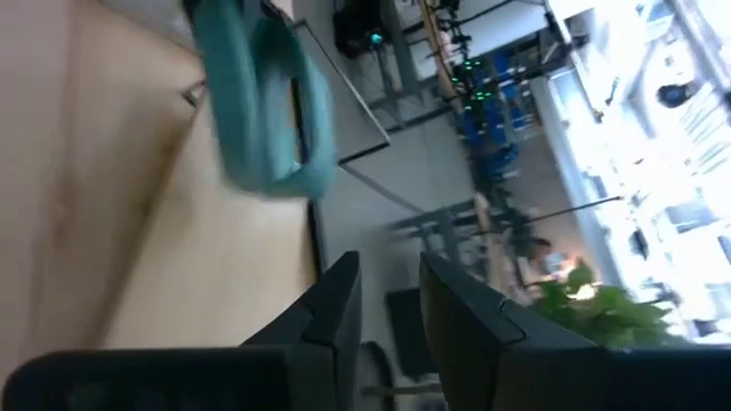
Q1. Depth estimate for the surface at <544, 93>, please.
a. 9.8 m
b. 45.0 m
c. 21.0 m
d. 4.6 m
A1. d

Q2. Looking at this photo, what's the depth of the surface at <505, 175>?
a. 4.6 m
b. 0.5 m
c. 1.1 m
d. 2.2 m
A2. a

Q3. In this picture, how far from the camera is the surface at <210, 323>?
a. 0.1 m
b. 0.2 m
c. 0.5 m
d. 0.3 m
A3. d

